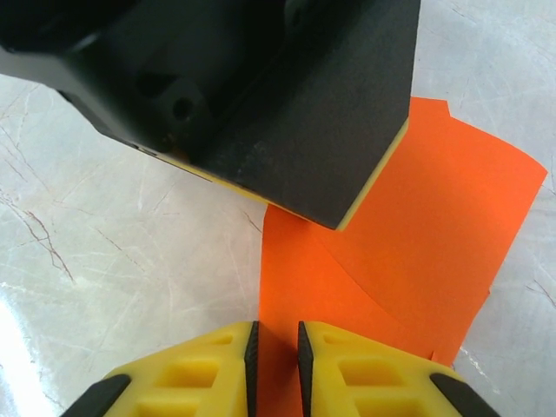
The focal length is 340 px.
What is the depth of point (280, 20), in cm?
4.9
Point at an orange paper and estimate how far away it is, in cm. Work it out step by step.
Pixel: (402, 280)
Edges: (266, 213), (471, 321)
Size in the image = √((471 − 266)² + (321 − 213)²) = 232 px
True size ≈ 8.5 cm
Distance = focal length × true size / size in the image = 340 × 8.5 / 232 = 12.5 cm
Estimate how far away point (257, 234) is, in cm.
13.0
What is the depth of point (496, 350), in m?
0.122
